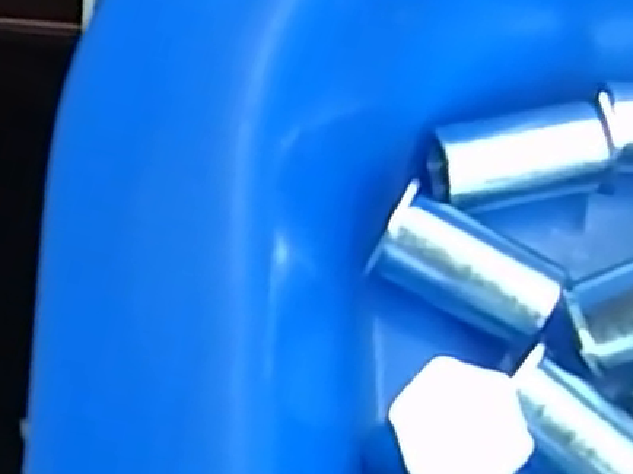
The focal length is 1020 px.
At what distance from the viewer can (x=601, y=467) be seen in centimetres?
8.5

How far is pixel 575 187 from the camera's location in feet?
0.325

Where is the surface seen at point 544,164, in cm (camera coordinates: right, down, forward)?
(2.1, -0.7, 9.7)

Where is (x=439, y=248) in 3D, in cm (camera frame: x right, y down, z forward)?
(1.1, 0.1, 9.1)

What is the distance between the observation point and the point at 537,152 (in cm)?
9.7

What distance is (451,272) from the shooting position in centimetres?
9.1

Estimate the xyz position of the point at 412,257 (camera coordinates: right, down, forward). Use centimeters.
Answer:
(0.9, 0.2, 9.2)

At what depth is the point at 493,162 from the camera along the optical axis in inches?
3.79

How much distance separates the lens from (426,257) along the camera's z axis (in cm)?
9.1

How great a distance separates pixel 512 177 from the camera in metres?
0.097

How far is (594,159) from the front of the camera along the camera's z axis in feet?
0.321

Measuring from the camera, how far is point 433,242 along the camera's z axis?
91 millimetres
